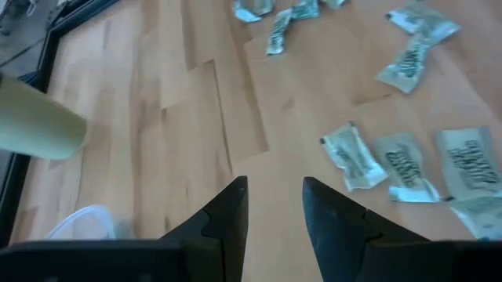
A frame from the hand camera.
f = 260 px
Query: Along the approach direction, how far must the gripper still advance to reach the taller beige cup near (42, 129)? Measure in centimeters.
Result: 22.2 centimeters from the fingertips.
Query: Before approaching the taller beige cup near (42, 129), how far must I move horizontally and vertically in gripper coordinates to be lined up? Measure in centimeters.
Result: Move the gripper 29.0 centimeters to the left and 4.1 centimeters down.
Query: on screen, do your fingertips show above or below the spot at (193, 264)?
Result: The fingertips appear above the spot at (193, 264) in the frame.
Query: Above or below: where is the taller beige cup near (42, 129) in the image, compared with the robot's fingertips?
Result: The taller beige cup near (42, 129) appears above the robot's fingertips in the image.
